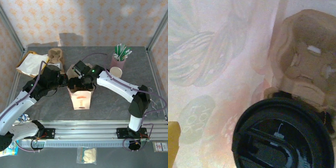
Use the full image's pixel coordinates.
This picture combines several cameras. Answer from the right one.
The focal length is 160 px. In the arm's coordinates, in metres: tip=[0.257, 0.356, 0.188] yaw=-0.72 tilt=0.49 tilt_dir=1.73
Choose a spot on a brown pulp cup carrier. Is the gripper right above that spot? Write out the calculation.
Brown pulp cup carrier: at (321, 55)
Where the gripper would land: (299, 78)
Gap right in the image ≈ 0.031 m
Gap up in the image ≈ 0.035 m
Image right, in the arm's axes = (cos(yaw), sin(yaw)) = (cos(-0.72), sin(-0.72)) = (0.752, -0.659)
Image up, in the arm's axes = (-sin(yaw), cos(yaw)) = (0.659, 0.752)
Move = gap right × image right + gap up × image up = 0.031 × (0.752, -0.659) + 0.035 × (0.659, 0.752) = (0.046, 0.006) m
New position = tip + move = (0.257, 0.356) + (0.046, 0.006) = (0.303, 0.362) m
Length of the move = √(0.046² + 0.006²) = 0.046 m
Lined up (within 0.02 m)? 0.046 ≥ 0.02, so no
